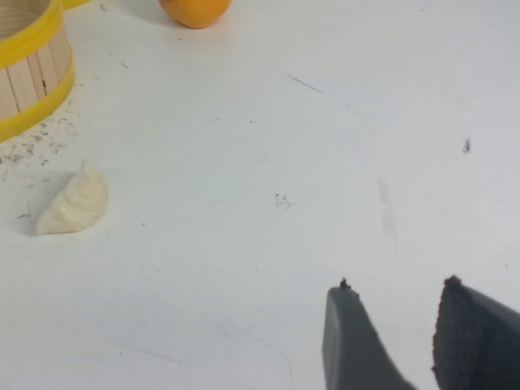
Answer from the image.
<question>Give me the longest visible dimension of the dumpling near (76,210). (in centimetres) A rough figure will do. Just the number.</question>
<answer>4</answer>
<question>Tell me the distance from the camera to the dumpling near (76,210). (in centimetres) A rough figure will do. Just the number.</question>
<answer>29</answer>
<question>To grasp the dumpling near (76,210), what opening width is needed, in centimetres? A rough figure will do. Just the number.</question>
<answer>3</answer>
